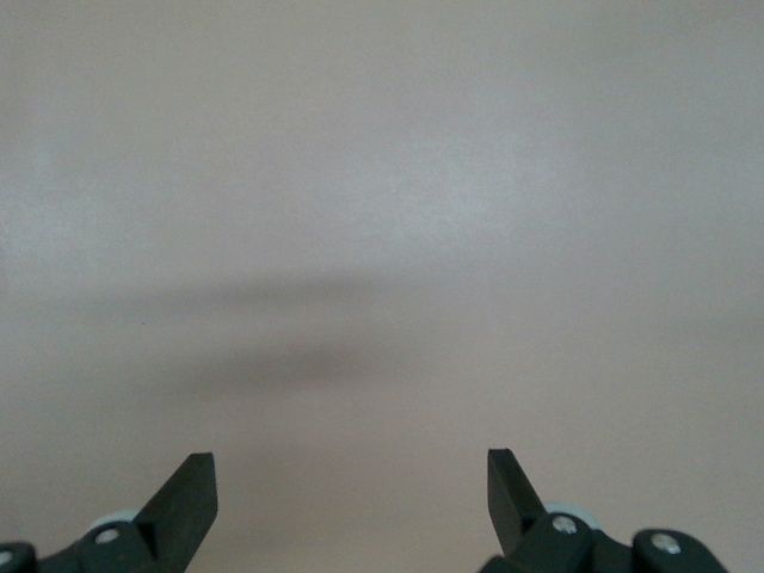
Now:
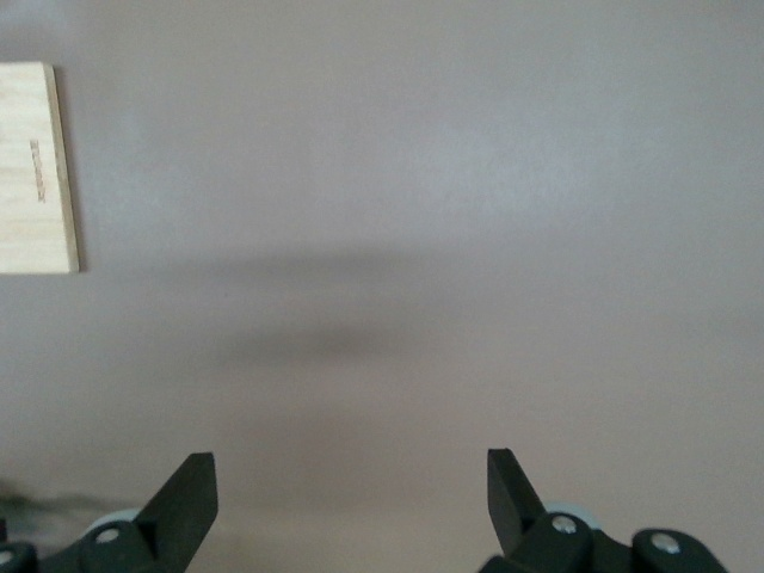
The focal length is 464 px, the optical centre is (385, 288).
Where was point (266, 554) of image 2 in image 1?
out of view
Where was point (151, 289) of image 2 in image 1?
[64, 320]
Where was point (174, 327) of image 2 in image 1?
[90, 358]
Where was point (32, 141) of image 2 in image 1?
out of view
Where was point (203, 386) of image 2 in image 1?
[122, 417]
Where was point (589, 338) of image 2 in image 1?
[499, 348]
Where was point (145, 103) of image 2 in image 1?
[53, 132]
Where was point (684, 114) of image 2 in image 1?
[568, 140]
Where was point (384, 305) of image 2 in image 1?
[305, 325]
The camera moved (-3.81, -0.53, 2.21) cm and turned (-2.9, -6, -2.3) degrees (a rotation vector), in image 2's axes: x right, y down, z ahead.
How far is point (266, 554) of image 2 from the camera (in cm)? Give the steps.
Match in image 1: out of view, so can't triangulate
Depth by eye ~ 61.3 cm
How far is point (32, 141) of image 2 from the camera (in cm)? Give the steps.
Match in image 1: out of view, so can't triangulate
Depth by eye ~ 52.6 cm
